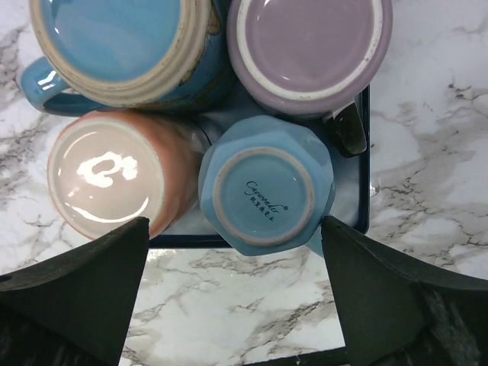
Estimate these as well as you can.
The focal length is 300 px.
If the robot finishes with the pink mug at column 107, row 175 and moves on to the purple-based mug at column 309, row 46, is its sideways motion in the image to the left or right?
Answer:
right
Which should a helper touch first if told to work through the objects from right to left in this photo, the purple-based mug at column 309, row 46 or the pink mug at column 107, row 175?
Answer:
the purple-based mug
